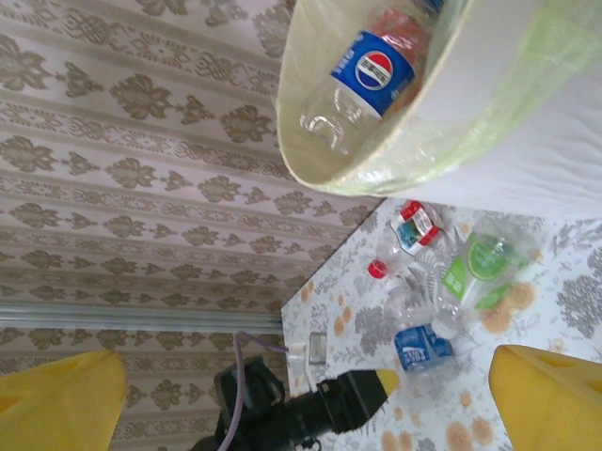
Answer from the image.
Operator: Distance, the point at x=499, y=203 to the blue-and-red-labelled bottle at x=372, y=70? Answer in centimetres. Return JSON.
Robot: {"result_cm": 15.1}
Operator: Distance, the point at x=481, y=257 to the point at x=10, y=151? Answer in centimetres. Return JSON.
Robot: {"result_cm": 62.0}
Operator: Distance, the point at x=224, y=314 to the point at x=55, y=214? Answer in centimetres. Return JSON.
Robot: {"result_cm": 51.6}
Operator: Distance, the point at x=8, y=278 to the point at x=422, y=428? Answer in centimetres. Return JSON.
Robot: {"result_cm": 81.7}
Operator: How far away from the viewer does the point at x=55, y=214 sit? Answer in centimetres. Return JSON.
Robot: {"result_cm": 60.5}
Operator: How far into the scene is the point at x=422, y=428, counting from the camera? Answer in centimetres. Return JSON.
Robot: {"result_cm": 52.5}
Operator: Is the blue-and-red-labelled bottle at x=372, y=70 in excess of 40 centimetres from the lens? Return JSON.
Robot: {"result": false}
